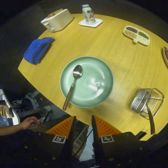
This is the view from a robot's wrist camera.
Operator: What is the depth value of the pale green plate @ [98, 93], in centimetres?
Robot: About 28.3 centimetres.
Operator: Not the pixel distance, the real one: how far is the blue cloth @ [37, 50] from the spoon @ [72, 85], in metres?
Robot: Approximately 0.283 metres.
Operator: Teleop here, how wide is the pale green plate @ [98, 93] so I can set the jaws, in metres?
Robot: Around 0.205 metres across.
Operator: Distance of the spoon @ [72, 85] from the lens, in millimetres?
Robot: About 290 millimetres from the camera.
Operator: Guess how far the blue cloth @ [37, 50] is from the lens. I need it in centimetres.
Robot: The depth is 28.7 centimetres.
